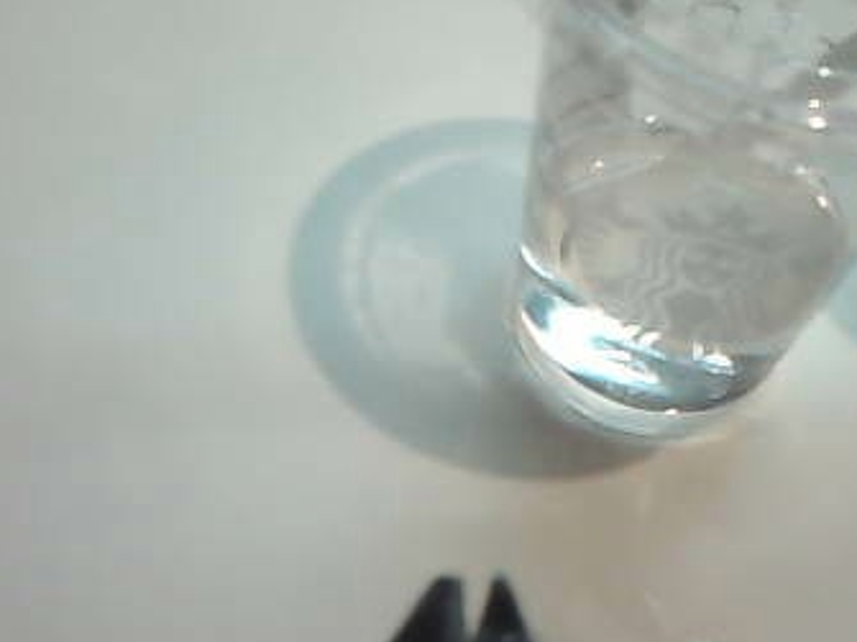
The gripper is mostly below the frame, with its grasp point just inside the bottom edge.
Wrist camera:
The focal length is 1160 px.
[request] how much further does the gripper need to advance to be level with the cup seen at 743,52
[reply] 12.5 cm
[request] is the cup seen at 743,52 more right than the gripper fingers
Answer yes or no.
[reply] Yes
